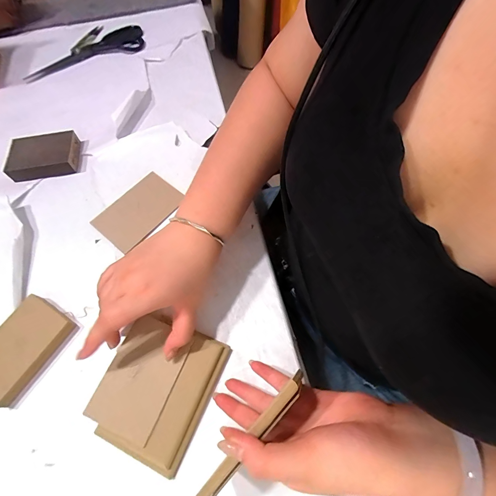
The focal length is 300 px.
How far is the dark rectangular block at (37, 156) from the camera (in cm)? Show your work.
Edges: (5, 162), (81, 150)
Physical size across the view: about 12.1 cm
Apparent size = sqrt((81 - 5)^2 + (162 - 150)^2) = 77 px
Distance = focal length * physical size / apparent size = 300 * 12.1 / 77 = 47.1 cm
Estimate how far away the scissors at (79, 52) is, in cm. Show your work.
Edges: (23, 78), (144, 44)
Physical size across the view: about 25.5 cm
Apparent size = sqrt((144 - 23)^2 + (78 - 44)^2) = 126 px
Distance = focal length * physical size / apparent size = 300 * 25.5 / 126 = 60.7 cm
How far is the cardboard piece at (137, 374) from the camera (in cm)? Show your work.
Edges: (170, 325), (110, 433)
Physical size across the view: about 13.3 cm
Apparent size = sqrt((170 - 110)^2 + (433 - 325)^2) = 124 px
Distance = focal length * physical size / apparent size = 300 * 13.3 / 124 = 32.2 cm
